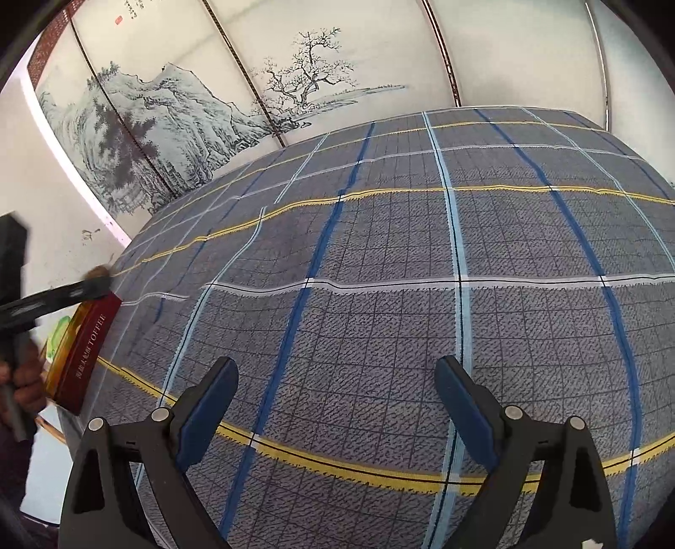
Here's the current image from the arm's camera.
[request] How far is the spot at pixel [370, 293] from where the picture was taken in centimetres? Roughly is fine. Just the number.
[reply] 17
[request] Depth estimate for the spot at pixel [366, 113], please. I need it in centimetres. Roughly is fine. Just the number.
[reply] 55
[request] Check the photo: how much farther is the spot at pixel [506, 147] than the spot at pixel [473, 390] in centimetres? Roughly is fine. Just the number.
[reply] 15
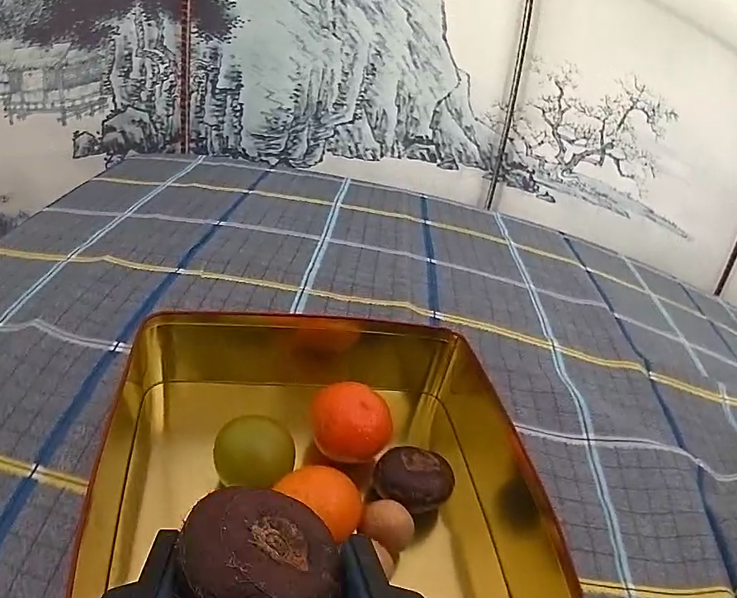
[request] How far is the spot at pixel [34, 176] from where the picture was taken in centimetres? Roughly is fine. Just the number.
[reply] 76
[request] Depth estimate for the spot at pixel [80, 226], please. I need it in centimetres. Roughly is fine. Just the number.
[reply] 45
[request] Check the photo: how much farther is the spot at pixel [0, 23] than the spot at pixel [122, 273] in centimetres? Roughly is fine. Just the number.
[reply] 23
